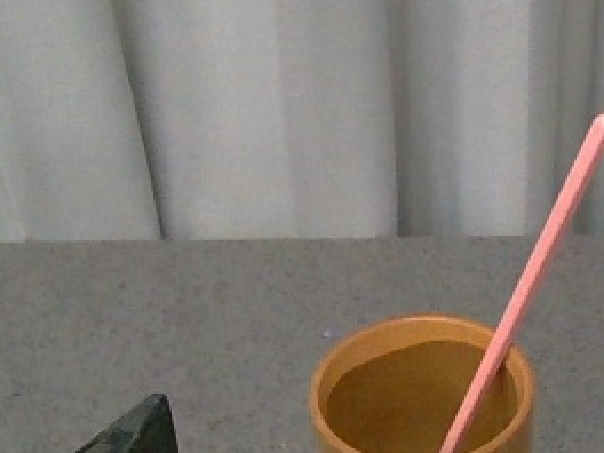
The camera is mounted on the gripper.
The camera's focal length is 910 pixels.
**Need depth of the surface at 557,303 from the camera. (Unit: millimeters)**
567 millimeters

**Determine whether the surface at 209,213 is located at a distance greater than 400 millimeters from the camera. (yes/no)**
yes

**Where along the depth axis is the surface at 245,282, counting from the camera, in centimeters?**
62 centimeters

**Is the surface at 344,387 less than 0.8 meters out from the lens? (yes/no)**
yes

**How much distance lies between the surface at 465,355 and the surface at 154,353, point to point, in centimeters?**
26 centimeters

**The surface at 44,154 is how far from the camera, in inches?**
25 inches

